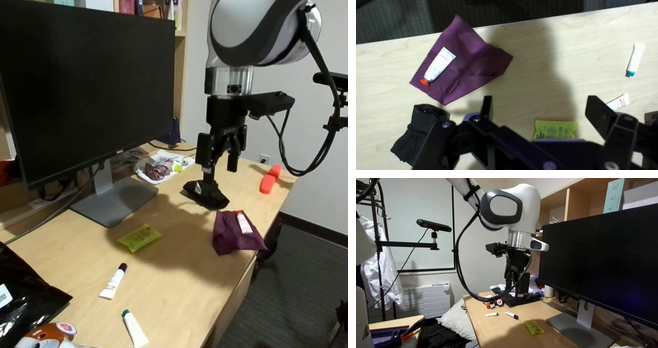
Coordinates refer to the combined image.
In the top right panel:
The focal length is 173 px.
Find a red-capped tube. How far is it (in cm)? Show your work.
Pixel: (439, 64)
Opposite edges: (423, 84), (449, 51)
Span in the image = sqrt((449 - 423)^2 + (84 - 51)^2) = 42 px
Actual span: about 8.8 cm
Distance = focal length * actual span / span in the image = 173 * 8.8 / 42 = 36.2 cm
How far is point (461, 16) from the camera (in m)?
1.043
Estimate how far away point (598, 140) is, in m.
0.418
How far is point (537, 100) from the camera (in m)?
0.386
